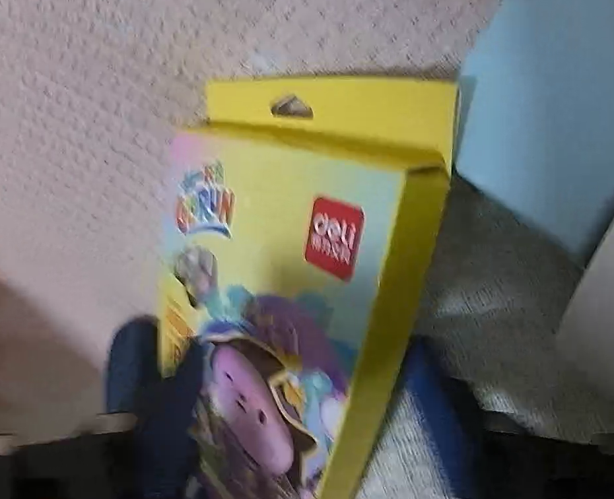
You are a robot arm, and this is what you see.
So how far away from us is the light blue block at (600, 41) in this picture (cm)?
6.7
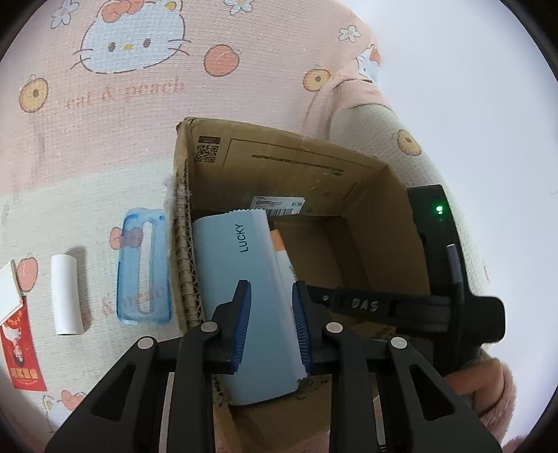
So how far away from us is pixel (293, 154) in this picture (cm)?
23.0
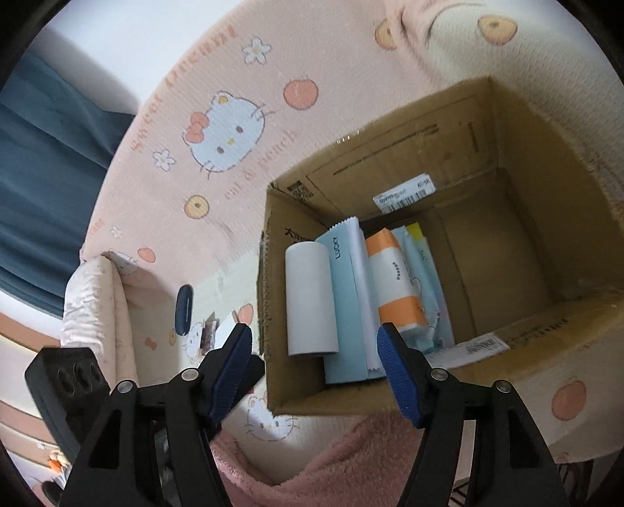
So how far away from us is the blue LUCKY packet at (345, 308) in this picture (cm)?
21.8
